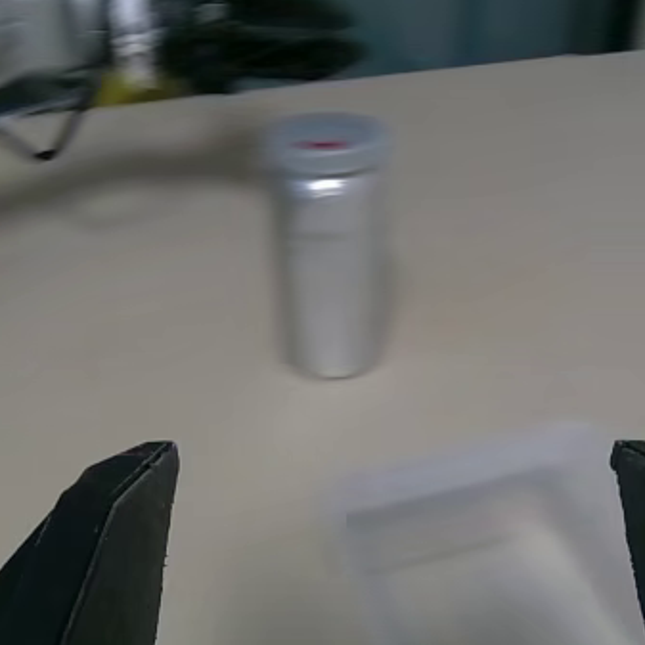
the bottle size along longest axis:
12.0 cm.
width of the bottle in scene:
5.2 cm.
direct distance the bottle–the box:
16.1 cm.
